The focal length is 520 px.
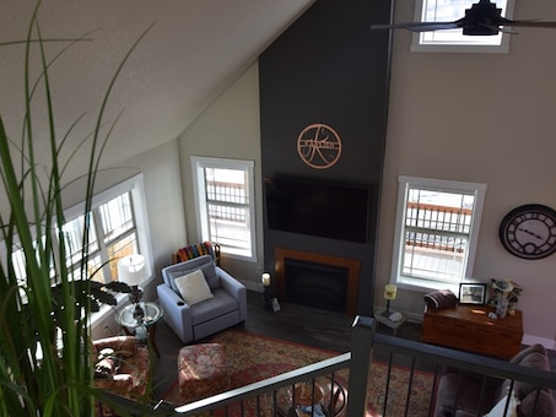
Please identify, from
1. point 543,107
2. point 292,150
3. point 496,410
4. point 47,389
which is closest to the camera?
point 47,389

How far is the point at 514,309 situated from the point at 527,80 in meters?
2.52

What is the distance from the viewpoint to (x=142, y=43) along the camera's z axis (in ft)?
11.0

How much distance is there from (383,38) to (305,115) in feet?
3.95

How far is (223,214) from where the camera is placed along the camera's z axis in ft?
23.7

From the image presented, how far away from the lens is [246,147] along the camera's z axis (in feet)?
21.5

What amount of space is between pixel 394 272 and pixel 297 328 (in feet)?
4.56

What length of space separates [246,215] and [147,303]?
5.89 ft

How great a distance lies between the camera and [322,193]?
242 inches

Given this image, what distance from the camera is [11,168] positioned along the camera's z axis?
67 cm

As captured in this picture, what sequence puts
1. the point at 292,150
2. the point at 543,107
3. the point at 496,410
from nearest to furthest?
1. the point at 496,410
2. the point at 543,107
3. the point at 292,150

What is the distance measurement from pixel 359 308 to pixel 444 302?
3.68 ft

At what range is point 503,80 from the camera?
527 centimetres

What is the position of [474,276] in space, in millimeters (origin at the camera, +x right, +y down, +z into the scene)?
(2285, 796, 6062)

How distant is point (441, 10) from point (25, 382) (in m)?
5.42

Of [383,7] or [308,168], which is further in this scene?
[308,168]

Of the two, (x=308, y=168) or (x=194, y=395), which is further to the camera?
(x=308, y=168)

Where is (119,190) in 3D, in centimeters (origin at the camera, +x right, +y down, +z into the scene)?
(-184, -21, 596)

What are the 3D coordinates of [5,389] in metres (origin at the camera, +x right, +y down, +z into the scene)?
(-0.42, 0.28, 0.78)

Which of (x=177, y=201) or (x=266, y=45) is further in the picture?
(x=177, y=201)

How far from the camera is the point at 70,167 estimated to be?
4.66 meters

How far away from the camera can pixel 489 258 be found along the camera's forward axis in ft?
19.4

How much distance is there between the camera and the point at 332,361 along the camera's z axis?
6.60 ft
